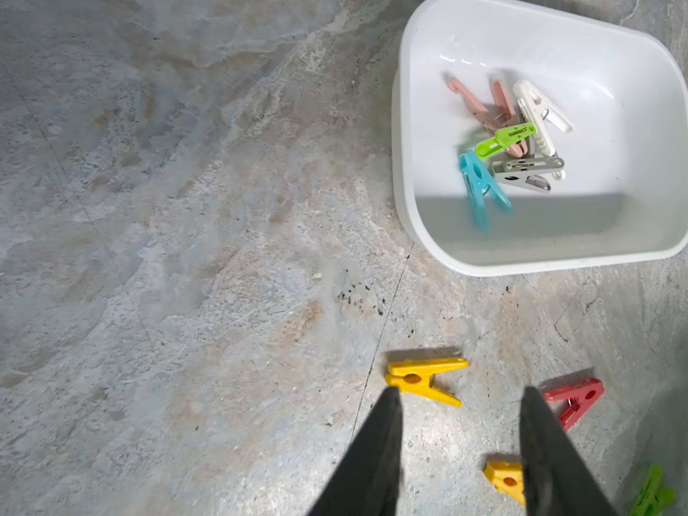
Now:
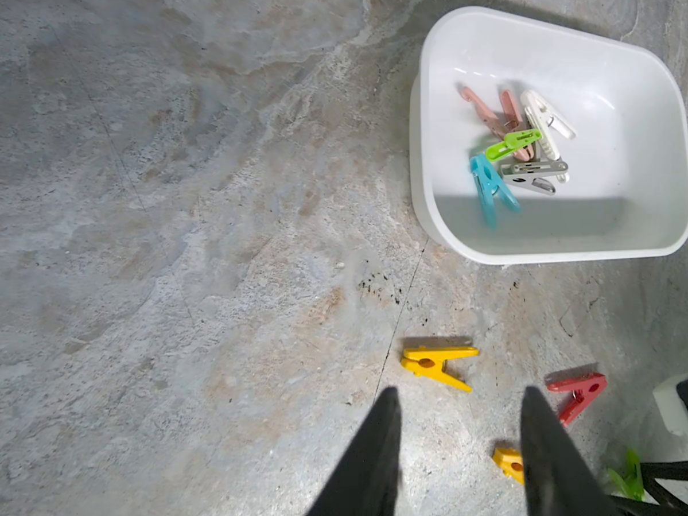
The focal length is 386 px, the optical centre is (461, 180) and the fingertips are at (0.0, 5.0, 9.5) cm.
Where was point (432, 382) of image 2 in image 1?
[419, 397]
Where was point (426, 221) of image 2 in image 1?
[409, 228]
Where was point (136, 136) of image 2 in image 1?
[79, 139]
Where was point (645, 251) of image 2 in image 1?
[646, 254]
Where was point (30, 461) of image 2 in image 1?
out of view
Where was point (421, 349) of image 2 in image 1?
[407, 363]
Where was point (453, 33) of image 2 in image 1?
[437, 18]
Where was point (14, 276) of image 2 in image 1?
out of view
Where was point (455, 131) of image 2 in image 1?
[442, 125]
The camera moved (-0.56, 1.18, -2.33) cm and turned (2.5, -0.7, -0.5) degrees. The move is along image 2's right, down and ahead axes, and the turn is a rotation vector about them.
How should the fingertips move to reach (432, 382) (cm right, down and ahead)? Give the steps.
Match in image 1: (419, 397)
Lens distortion: small
Without the rotation = (419, 397) rotated by (-2.5, 0.7, 0.5) degrees = (421, 419)
Shift in y = 419 − 382 = 37 px
Pixels from centre = 419 − 180 = 239 px
Depth = (focal length × move down − pixels from centre × move ahead) / shift = (386 × 1.18 − 239 × (-2.33)) / 37 = (455.48 − (-556.87)) / 37 = 1012.35 / 37 = 27.4 cm
Right of the camera ≈ -2.0 cm
Down from the camera ≈ 13.4 cm
Offset = (right, down, depth) − fingertips = (-2.0, 13.4, 27.4) − (0.0, 5.0, 9.5) = (-2.0, 8.4, 17.9) cm
Between the fingers? no
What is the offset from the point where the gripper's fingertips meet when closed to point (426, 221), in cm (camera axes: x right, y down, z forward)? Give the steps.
Match in image 1: (409, 228)
Lens distortion: small
Without the rotation = (409, 228) rotated by (-2.5, 0.7, 0.5) degrees = (413, 245)
Shift in y = 245 − 221 = 24 px
Pixels from centre = 245 − 180 = 65 px
Depth = (focal length × move down − pixels from centre × move ahead) / shift = (386 × 1.18 − 65 × (-2.33)) / 24 = (455.48 − (-151.45)) / 24 = 606.93 / 24 = 25.3 cm
Right of the camera ≈ -2.2 cm
Down from the camera ≈ 2.5 cm
Offset = (right, down, depth) − fingertips = (-2.2, 2.5, 25.3) − (0.0, 5.0, 9.5) = (-2.2, -2.5, 15.8) cm
Between the fingers? no
